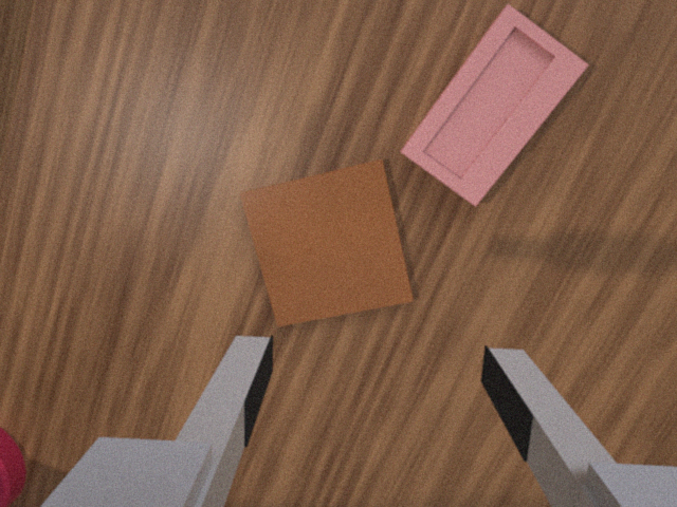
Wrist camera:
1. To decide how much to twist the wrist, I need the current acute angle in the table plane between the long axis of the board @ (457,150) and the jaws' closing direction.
57 deg
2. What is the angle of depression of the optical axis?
74 deg
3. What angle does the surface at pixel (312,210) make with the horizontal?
0 deg
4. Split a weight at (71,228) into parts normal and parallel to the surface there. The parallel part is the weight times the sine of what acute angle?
0 deg
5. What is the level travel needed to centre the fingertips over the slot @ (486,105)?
9 centimetres
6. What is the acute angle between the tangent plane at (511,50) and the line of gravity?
90 deg
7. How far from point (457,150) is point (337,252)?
10 centimetres
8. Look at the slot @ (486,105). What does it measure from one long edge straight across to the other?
3 centimetres
